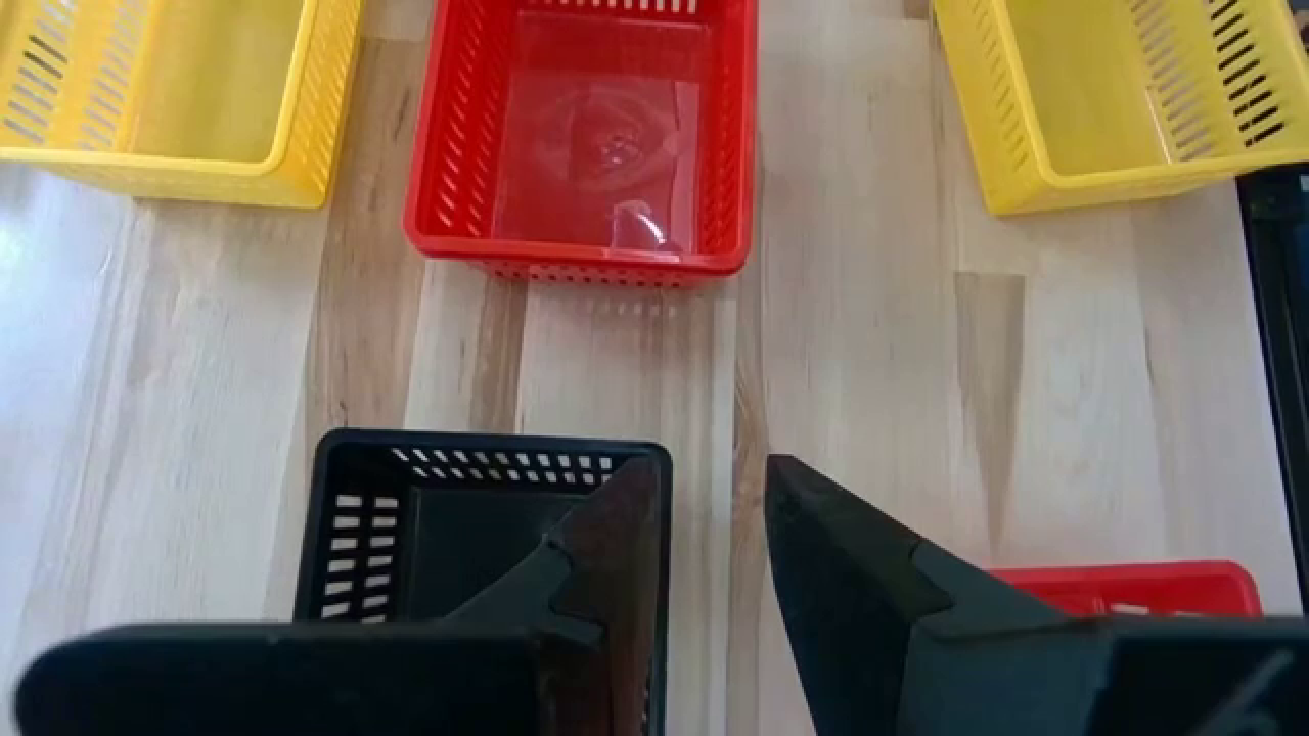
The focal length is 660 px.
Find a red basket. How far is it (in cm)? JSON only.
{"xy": [583, 180], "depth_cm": 29.1}
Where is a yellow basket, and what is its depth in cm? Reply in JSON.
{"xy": [174, 95], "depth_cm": 29.3}
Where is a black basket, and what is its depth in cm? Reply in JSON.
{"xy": [438, 503], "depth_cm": 26.0}
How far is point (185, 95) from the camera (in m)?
0.29
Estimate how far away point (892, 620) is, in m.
0.06
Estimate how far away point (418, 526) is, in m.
0.26
